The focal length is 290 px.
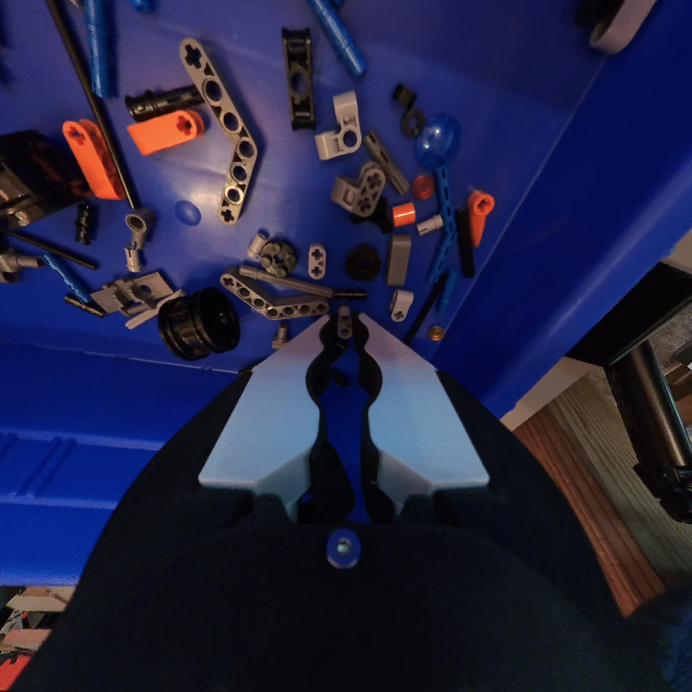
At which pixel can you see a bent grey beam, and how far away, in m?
[277,299], 0.142 m

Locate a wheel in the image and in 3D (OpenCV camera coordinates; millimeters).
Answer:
[198, 324], at (-61, -9, 120)

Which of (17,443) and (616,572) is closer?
(17,443)

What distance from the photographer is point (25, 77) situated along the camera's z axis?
0.090 metres

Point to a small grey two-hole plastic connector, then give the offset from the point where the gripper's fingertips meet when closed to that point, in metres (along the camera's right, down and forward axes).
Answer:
[344, 322], offset (-0.001, 0.004, -0.010)

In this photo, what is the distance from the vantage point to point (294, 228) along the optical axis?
12.3 cm

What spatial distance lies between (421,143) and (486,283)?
6.5 cm

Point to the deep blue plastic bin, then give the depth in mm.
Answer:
(561,157), 102 mm

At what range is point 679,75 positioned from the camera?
0.237 ft

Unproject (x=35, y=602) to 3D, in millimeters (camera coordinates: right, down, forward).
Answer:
(-866, 716, 811)

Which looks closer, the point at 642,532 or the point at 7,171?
the point at 7,171

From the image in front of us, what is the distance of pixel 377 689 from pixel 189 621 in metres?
0.027

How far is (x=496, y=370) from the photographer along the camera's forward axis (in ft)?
0.397

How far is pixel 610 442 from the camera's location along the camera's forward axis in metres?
0.349

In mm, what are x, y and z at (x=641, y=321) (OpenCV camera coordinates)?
(159, -13, 157)

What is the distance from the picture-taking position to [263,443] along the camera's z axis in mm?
71

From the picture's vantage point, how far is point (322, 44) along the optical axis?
0.087 m

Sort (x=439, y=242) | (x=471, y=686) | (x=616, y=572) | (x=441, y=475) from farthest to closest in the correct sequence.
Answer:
(x=616, y=572) → (x=439, y=242) → (x=441, y=475) → (x=471, y=686)

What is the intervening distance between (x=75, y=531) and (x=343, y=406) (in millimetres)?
128

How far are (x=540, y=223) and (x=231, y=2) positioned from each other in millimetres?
119

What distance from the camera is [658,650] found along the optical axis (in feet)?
0.573
